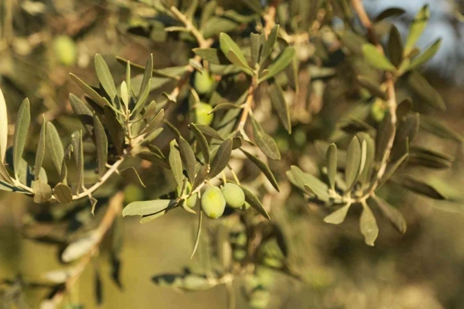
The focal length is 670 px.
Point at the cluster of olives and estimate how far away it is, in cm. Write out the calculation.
Location: (222, 199)
Edge pixels: (201, 205), (244, 194)
Size in pixels = sqrt((244 - 201)^2 + (205 - 194)^2) = 44 px
Physical size: about 2.7 cm
Depth = focal length * physical size / size in pixels = 670 * 2.7 / 44 = 41.1 cm
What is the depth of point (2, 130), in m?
0.41
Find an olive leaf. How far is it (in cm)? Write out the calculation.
Location: (20, 134)
Edge pixels: (15, 176), (26, 98)
Size in pixels = sqrt((26 - 15)^2 + (176 - 98)^2) = 79 px
Physical size: about 4.9 cm
Depth = focal length * physical size / size in pixels = 670 * 4.9 / 79 = 41.6 cm
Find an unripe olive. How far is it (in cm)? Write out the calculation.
Location: (213, 202)
Edge pixels: (211, 187), (215, 218)
Size in pixels = sqrt((215 - 211)^2 + (218 - 187)^2) = 31 px
Physical size: about 1.9 cm
Depth = focal length * physical size / size in pixels = 670 * 1.9 / 31 = 41.1 cm
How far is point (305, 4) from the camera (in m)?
0.53
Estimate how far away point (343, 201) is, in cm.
46.5
